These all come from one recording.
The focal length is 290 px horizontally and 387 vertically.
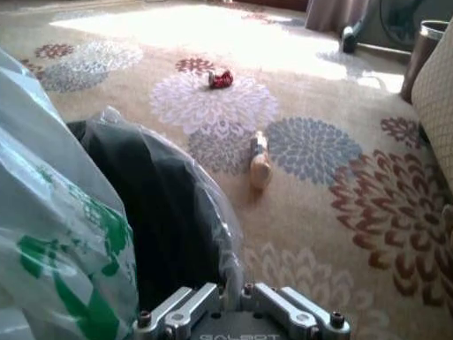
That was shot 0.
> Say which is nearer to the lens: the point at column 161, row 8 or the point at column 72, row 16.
the point at column 72, row 16
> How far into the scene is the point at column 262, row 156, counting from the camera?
0.87 m
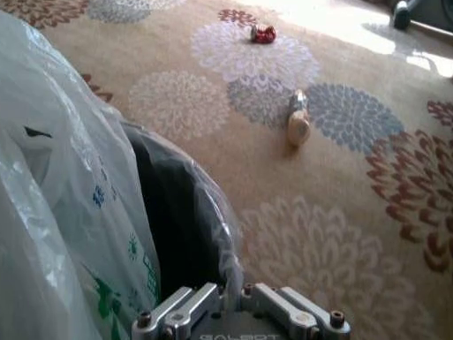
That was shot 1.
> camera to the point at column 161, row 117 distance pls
0.86 m
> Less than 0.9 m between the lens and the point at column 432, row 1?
no
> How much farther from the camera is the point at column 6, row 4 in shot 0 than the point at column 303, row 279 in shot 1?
1.70 m
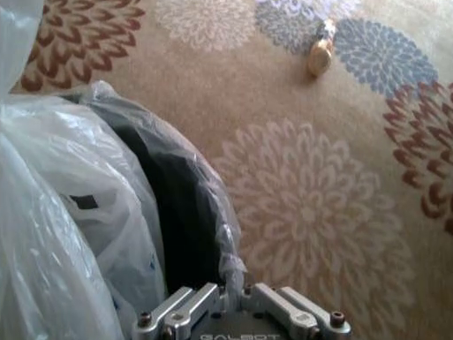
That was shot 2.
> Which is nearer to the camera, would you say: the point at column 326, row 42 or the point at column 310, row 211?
the point at column 310, row 211
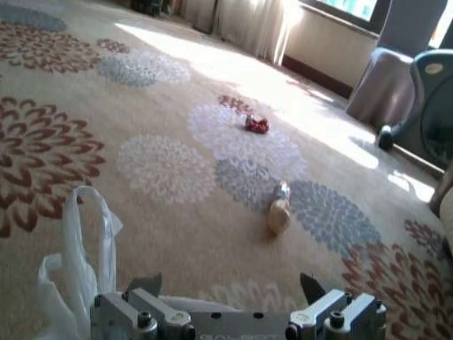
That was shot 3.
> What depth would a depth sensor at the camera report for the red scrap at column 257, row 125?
1.42 m
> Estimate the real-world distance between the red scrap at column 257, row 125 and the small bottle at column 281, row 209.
0.62 m
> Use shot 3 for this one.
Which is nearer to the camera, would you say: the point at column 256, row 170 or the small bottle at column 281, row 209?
the small bottle at column 281, row 209
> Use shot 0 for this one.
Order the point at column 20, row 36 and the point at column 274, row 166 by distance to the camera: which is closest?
the point at column 274, row 166
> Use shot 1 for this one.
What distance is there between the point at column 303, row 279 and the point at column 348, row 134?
0.51 m
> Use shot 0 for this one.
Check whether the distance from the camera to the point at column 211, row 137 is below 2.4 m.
yes
